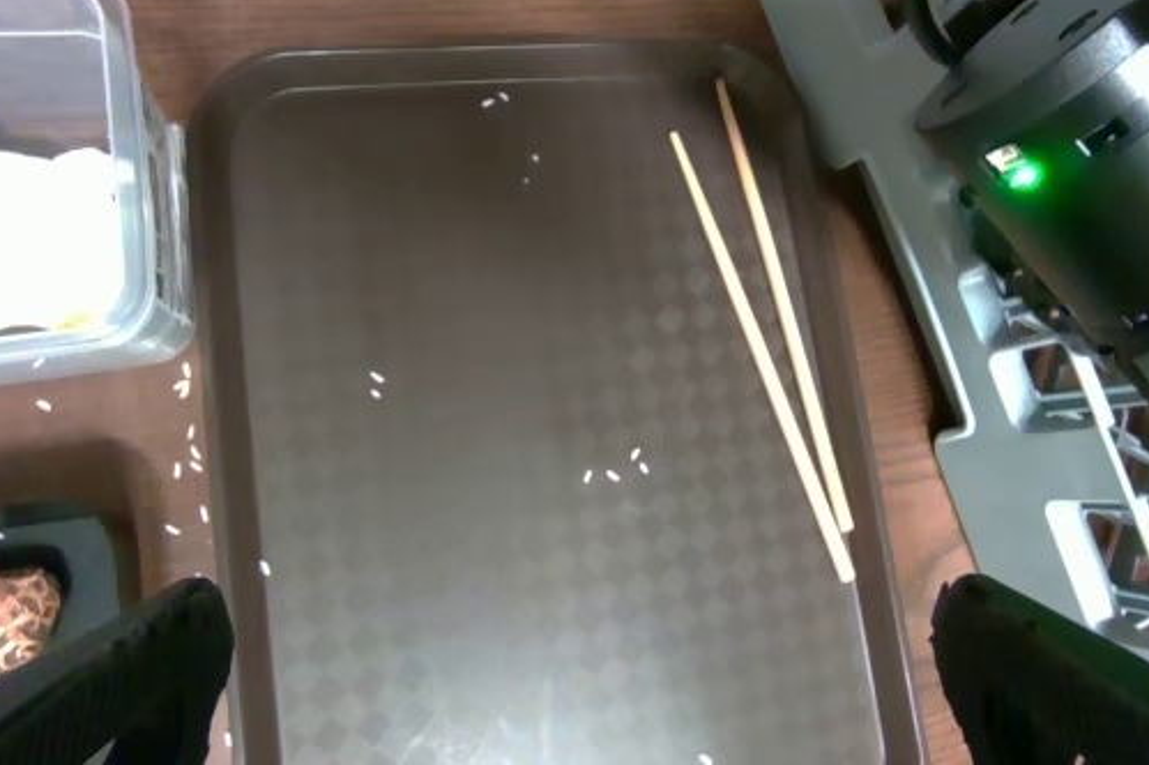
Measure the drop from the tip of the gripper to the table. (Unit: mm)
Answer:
About 250 millimetres
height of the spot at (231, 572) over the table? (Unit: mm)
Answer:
About 0 millimetres
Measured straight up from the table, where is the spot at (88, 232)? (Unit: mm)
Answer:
About 30 millimetres
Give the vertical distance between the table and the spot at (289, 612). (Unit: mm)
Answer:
About 0 millimetres
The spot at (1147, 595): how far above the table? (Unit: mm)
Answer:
About 75 millimetres
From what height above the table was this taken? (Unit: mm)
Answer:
About 348 millimetres
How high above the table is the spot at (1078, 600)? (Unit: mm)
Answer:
About 53 millimetres
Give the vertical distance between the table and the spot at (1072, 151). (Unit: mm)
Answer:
About 250 millimetres
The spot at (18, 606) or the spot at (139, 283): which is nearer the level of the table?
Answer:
The spot at (18, 606)
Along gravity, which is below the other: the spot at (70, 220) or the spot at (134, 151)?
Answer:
The spot at (70, 220)
